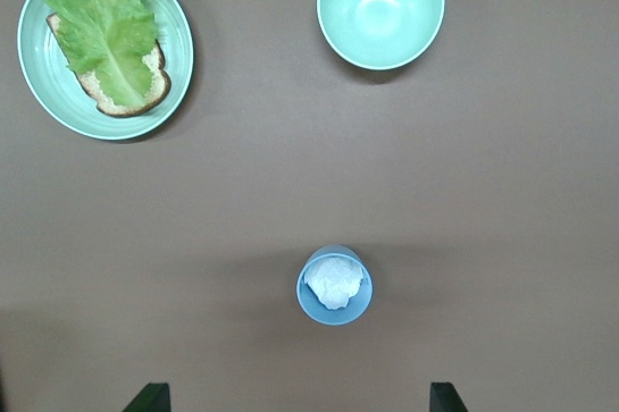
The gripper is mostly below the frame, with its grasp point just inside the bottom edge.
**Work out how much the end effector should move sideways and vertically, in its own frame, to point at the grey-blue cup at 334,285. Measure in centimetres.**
Right 1.5 cm / down 3.7 cm

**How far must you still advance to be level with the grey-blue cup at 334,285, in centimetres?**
34.6 cm

